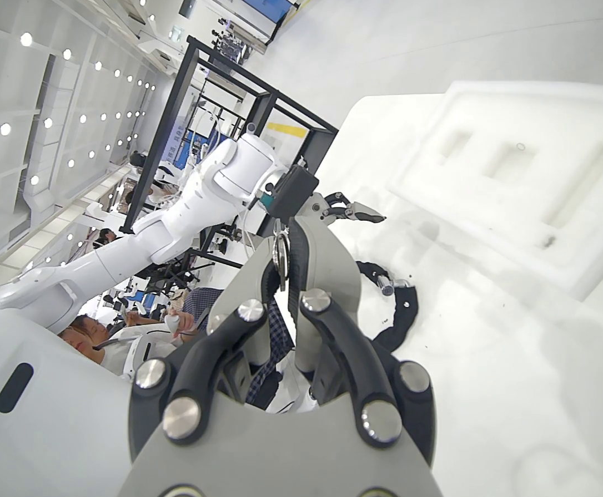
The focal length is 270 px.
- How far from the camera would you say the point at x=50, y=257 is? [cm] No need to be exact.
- around 444 centimetres
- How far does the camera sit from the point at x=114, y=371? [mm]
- around 852 millimetres
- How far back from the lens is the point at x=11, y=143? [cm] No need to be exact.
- around 315 centimetres
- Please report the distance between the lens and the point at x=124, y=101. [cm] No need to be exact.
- around 497 centimetres
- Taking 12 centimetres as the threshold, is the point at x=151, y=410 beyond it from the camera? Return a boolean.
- false
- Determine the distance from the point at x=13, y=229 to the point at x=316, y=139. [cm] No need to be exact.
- around 535 centimetres
